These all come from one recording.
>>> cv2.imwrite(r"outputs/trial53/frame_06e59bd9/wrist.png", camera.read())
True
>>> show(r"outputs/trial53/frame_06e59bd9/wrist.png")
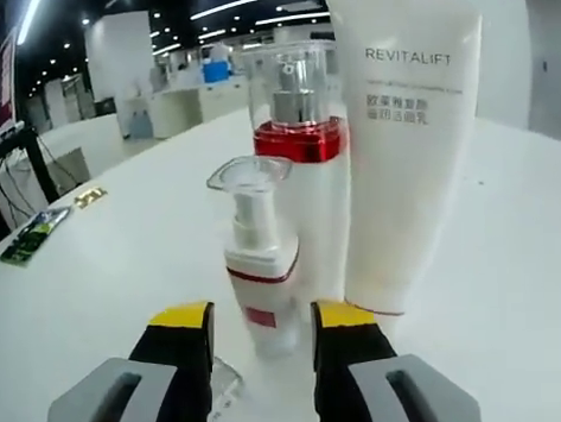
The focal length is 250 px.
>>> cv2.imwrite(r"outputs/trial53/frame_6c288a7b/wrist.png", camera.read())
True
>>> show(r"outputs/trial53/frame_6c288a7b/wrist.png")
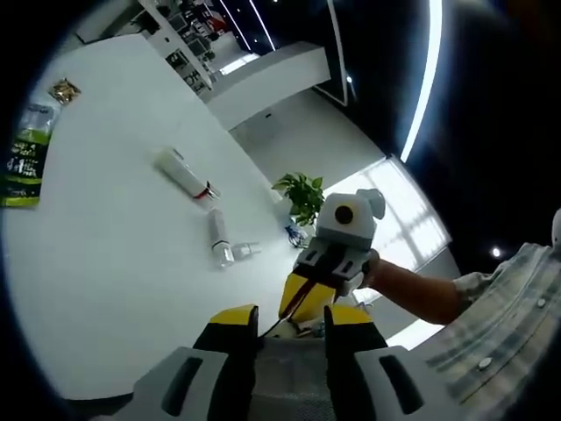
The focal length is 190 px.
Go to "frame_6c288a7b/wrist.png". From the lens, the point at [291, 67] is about 206.4 cm away.
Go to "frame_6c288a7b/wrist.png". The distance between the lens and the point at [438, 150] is 167.4 cm.
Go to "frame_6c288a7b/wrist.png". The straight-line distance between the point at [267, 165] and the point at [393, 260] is 246.6 cm.
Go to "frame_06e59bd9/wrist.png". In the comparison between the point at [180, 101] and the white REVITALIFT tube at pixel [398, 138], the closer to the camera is the white REVITALIFT tube at pixel [398, 138].
